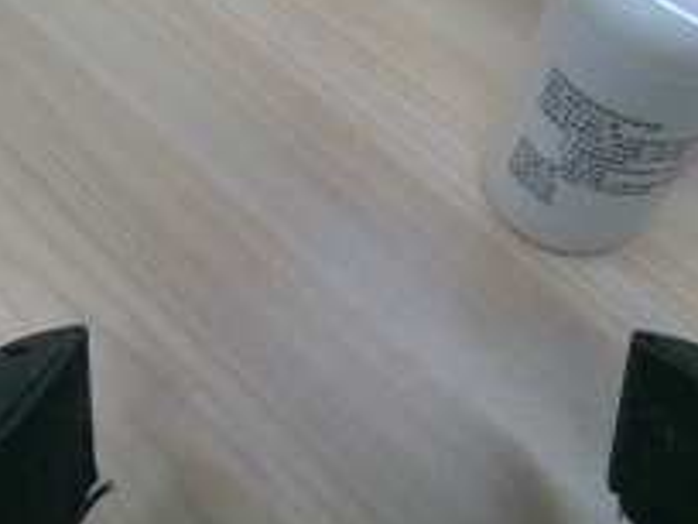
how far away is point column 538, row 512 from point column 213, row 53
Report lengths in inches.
~4.2 inches

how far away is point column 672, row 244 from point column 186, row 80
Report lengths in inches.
~3.8 inches

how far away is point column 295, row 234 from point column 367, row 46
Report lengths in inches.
~1.9 inches

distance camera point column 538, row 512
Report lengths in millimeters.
116 millimeters, roughly.

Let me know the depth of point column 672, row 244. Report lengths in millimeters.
Around 141 millimeters.

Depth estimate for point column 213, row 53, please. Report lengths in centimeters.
Somewhere near 15.2 centimeters.

